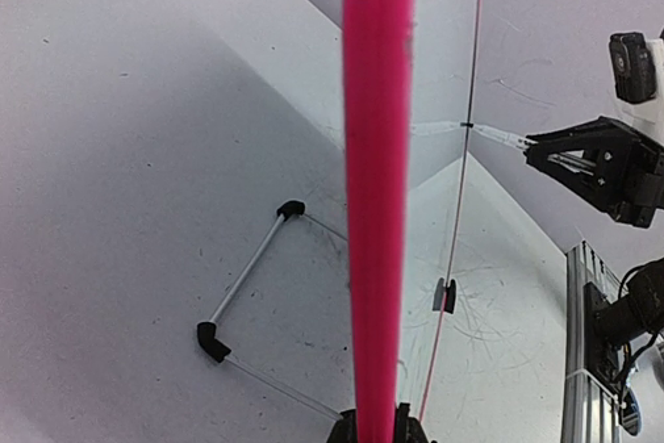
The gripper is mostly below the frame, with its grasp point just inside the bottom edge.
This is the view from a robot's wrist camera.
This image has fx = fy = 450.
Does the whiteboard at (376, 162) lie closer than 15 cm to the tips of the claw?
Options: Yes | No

Yes

